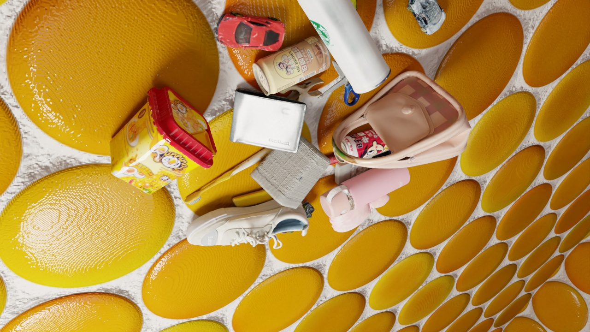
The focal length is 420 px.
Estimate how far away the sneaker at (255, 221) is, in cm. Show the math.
Edge pixels: (189, 223), (308, 227)
Actual size parallel to the image plane ≈ 23.1 cm
Size in pixels = √((308 − 189)² + (227 − 223)²) = 119 px
Depth = focal length × actual size ÷ size in pixels = 420 × 23.1 ÷ 119 = 81.5 cm
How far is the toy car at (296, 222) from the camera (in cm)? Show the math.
Edge pixels: (281, 232), (312, 205)
Actual size parallel to the image plane ≈ 9.0 cm
Size in pixels = √((312 − 281)² + (232 − 205)²) = 41 px
Depth = focal length × actual size ÷ size in pixels = 420 × 9.0 ÷ 41 = 92.2 cm
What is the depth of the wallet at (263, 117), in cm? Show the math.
Edge pixels: (232, 114), (302, 127)
Actual size parallel to the image plane ≈ 11.9 cm
Size in pixels = √((302 − 232)² + (127 − 114)²) = 71 px
Depth = focal length × actual size ÷ size in pixels = 420 × 11.9 ÷ 71 = 70.4 cm
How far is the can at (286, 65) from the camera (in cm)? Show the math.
Edge pixels: (256, 81), (327, 49)
Actual size parallel to the image plane ≈ 12.5 cm
Size in pixels = √((327 − 256)² + (81 − 49)²) = 78 px
Depth = focal length × actual size ÷ size in pixels = 420 × 12.5 ÷ 78 = 67.3 cm
